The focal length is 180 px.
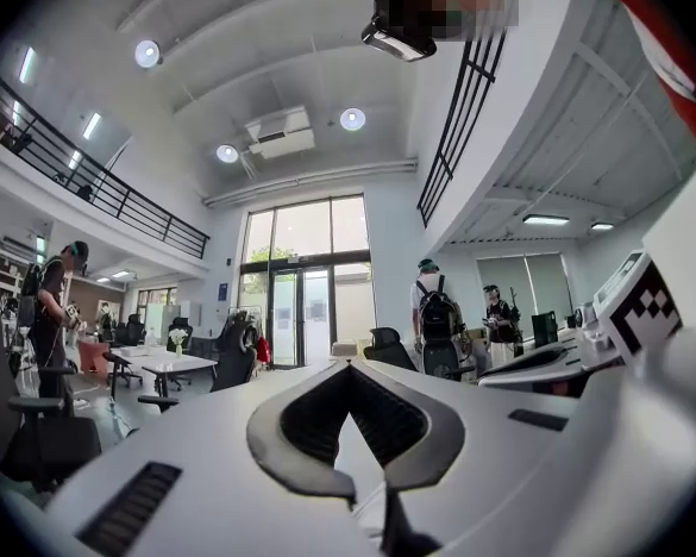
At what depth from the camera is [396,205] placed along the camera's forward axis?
13.854 ft

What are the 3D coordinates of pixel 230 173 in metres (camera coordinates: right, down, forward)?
(-4.055, -3.599, 4.944)

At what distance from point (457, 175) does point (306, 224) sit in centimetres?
365.9

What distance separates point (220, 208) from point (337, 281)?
177.51 inches

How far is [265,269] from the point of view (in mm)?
4486

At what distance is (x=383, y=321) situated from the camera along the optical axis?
3.864 m

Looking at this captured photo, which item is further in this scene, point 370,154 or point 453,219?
point 370,154

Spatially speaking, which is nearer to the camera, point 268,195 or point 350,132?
point 350,132

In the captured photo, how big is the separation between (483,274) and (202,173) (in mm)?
8678

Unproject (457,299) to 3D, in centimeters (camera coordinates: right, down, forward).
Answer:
(251.3, 49.5, 376.7)

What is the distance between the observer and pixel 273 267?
449.6 cm

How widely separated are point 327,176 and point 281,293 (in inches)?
131.28

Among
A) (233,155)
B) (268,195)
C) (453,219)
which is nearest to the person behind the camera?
(453,219)

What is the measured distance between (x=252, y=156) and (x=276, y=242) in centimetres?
279.8

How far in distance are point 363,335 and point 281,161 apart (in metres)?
5.413

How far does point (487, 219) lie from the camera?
322.5 centimetres

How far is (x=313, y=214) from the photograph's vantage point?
463.9 cm

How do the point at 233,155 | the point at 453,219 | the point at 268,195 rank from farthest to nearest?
the point at 268,195, the point at 233,155, the point at 453,219

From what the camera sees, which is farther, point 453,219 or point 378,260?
point 378,260

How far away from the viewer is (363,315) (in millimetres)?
4181

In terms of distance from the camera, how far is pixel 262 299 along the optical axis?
4.378m

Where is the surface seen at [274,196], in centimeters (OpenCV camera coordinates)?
(-218.9, -241.2, 480.2)

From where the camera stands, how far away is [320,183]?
4.665 m
